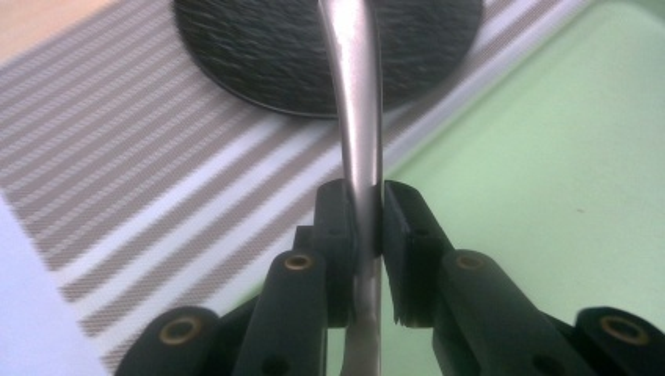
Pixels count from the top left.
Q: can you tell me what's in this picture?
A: a black gripper is holding a shiny metal utensil handle over a striped mat, with a dark textured round object and a light green surface nearby.
Q: Along the viewing direction, how far away is the point at (19, 112)?
A: about 22.1cm
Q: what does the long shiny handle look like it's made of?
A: metal, maybe stainless steel
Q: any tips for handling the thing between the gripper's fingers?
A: keep a firm, steady grip on it so the smooth handle doesn't slip or twist.
Q: Camera distance of the metal utensil at (353, 102)?
A: about 9.5cm
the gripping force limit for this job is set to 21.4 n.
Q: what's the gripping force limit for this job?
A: 21.4 n
Q: camera to the point at (14, 162) distance pls
A: about 21.0cm
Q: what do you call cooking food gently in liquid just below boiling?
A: simmering
